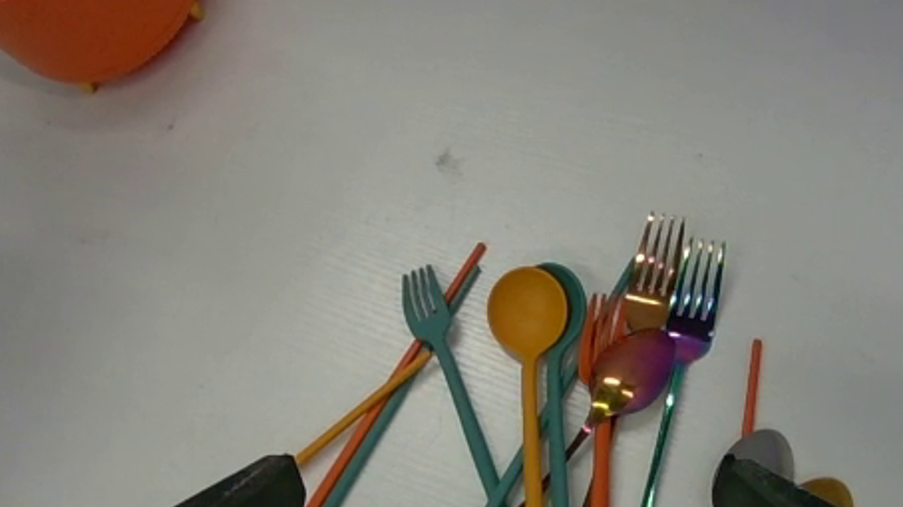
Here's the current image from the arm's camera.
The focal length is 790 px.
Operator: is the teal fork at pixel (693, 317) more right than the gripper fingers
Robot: Yes.
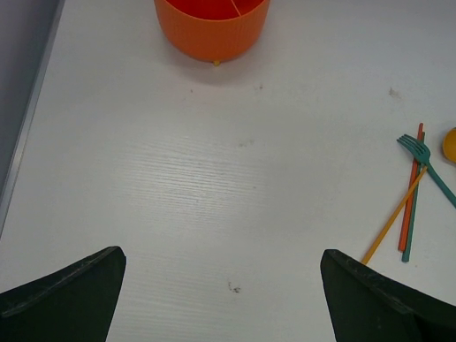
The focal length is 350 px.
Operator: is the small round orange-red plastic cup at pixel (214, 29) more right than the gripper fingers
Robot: No.
